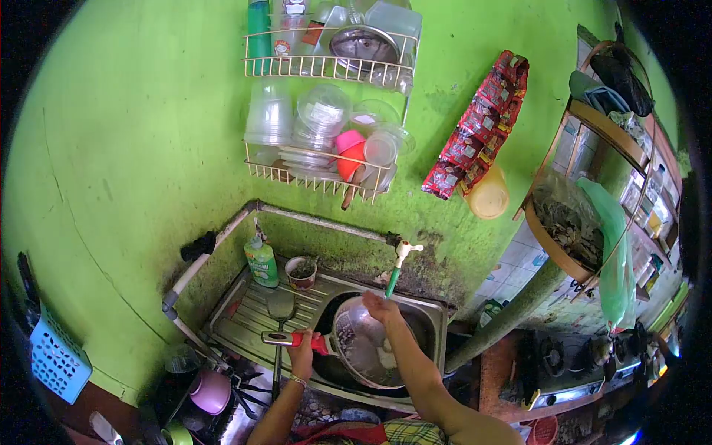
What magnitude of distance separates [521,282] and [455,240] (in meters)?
0.46

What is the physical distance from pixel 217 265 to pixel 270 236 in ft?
0.80

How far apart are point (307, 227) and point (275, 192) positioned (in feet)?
0.50

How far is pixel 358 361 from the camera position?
64.0cm

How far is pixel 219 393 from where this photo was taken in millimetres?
381

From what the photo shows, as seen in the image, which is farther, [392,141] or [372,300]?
[372,300]

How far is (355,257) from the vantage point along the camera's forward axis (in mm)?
739

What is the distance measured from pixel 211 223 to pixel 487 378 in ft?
3.86

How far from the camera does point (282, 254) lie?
882 mm

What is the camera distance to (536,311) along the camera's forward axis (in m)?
0.79

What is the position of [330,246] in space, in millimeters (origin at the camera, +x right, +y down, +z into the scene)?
(-66, 55, 746)

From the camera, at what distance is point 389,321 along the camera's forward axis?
20.82 inches

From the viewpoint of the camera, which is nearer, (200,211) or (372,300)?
(200,211)

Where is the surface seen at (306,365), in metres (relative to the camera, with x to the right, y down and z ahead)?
(-0.094, 0.294, 0.420)

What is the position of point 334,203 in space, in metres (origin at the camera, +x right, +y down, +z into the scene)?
(-0.043, -0.071, 0.632)

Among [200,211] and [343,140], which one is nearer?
[343,140]

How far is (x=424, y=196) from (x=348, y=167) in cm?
21.4

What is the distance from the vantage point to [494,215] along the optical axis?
419 millimetres

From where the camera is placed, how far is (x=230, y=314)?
63.9 cm

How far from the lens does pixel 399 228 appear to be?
0.62 m

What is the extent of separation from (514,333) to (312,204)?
47.57 inches
